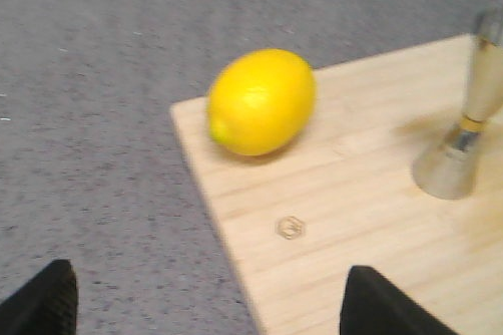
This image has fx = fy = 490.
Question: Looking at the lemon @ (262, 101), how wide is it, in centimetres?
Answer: Around 7.1 centimetres across.

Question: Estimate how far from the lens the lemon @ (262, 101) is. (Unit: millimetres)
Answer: It's 300 millimetres away.

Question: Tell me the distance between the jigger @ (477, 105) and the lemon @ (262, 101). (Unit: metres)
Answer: Somewhere around 0.119 metres.

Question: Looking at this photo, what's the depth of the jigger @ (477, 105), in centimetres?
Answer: It's roughly 27.5 centimetres from the lens.

